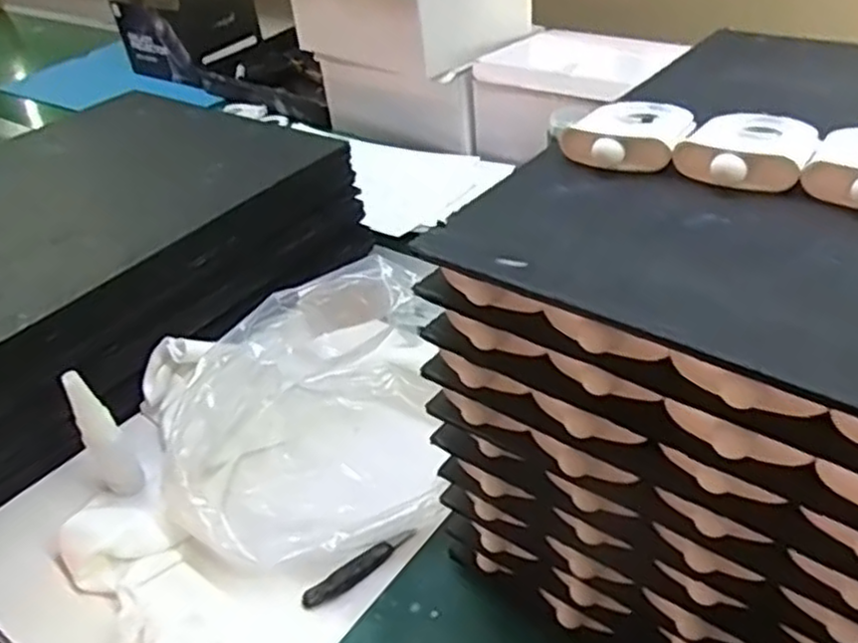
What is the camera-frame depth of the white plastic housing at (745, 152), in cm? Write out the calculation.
Edge pixels: (679, 143), (810, 159)
Actual size across the line of sight ≈ 6.7 cm
Size in pixels = √((810 − 679)² + (159 − 143)²) = 132 px
Focal length ≈ 750 px
Depth = focal length × actual size ÷ size in pixels = 750 × 6.7 ÷ 132 = 38.1 cm
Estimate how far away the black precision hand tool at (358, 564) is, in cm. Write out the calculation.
Edge pixels: (303, 606), (416, 531)
Actual size across the line of sight ≈ 8.8 cm
Size in pixels = √((416 − 303)² + (606 − 531)²) = 136 px
Depth = focal length × actual size ÷ size in pixels = 750 × 8.8 ÷ 136 = 48.5 cm
